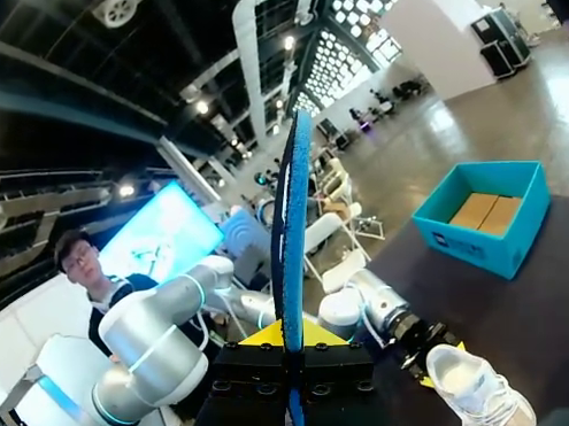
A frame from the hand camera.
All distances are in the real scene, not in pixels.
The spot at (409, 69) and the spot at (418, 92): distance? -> about 0.82 metres
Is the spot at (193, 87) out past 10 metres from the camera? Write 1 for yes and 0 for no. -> 0
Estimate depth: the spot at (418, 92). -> about 6.26 metres
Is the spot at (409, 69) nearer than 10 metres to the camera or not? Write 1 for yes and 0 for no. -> 1
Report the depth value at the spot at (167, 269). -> about 1.67 metres
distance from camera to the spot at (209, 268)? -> about 0.62 metres
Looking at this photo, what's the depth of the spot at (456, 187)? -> about 0.71 metres
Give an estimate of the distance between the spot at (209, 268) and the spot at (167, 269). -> about 1.29 metres
